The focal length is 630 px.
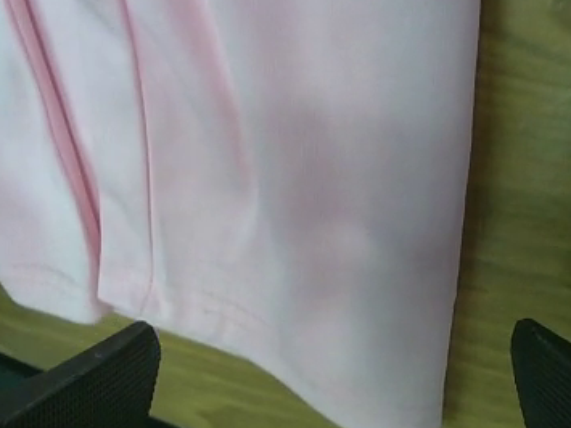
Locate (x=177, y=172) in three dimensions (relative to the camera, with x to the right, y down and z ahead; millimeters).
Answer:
(-35, -13, 214)

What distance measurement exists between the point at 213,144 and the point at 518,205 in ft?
0.313

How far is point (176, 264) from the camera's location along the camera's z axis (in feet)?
0.755

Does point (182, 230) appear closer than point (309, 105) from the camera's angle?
No

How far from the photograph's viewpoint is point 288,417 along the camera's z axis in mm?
246

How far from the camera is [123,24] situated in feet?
0.669

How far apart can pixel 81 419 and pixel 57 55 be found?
0.510ft

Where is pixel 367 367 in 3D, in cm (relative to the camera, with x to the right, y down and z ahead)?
(2.5, 4.6, 18.7)

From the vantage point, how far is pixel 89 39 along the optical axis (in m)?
0.215

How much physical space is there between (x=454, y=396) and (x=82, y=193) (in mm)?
155

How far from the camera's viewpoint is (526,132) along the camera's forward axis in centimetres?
14.5

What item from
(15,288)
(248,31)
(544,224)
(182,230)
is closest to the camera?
(544,224)

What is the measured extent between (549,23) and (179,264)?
0.147 m

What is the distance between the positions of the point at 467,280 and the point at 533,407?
53 millimetres

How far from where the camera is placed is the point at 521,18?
0.446 feet

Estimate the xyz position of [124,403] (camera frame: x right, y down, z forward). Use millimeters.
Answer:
(-32, 38, 129)

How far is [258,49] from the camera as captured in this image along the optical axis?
17.4cm

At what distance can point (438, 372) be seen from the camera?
0.590 ft

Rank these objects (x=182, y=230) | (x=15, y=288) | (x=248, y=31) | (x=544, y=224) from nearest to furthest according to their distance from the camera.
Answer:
(x=544, y=224) < (x=248, y=31) < (x=182, y=230) < (x=15, y=288)

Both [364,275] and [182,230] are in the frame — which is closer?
[364,275]

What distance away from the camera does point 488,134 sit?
15.1cm

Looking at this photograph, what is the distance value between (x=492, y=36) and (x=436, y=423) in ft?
0.379

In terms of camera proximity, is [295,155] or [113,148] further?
[113,148]
